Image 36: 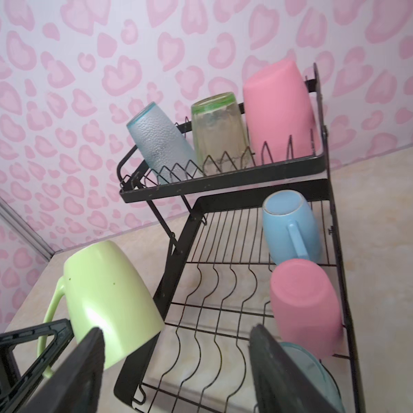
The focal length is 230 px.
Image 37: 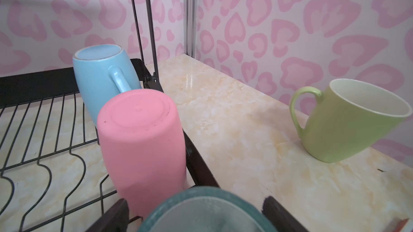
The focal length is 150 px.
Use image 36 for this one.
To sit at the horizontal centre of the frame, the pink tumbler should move left.
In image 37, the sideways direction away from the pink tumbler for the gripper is right.
